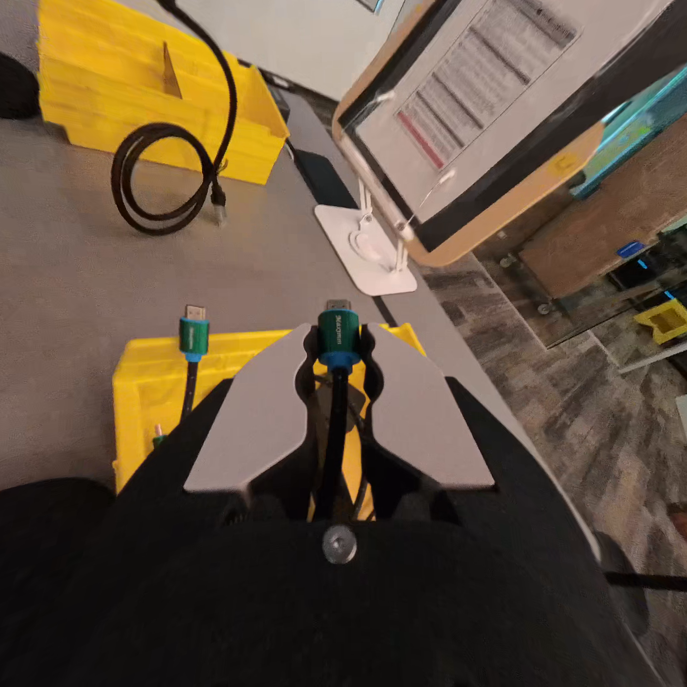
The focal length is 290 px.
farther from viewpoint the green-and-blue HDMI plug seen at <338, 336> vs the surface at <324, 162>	the surface at <324, 162>
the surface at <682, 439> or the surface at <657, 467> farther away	the surface at <682, 439>
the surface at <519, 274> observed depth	3.1 meters
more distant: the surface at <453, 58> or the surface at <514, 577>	the surface at <453, 58>
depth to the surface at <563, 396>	2.2 meters
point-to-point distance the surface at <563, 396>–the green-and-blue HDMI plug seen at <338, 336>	2.7 meters
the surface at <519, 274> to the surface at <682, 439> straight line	2.3 meters
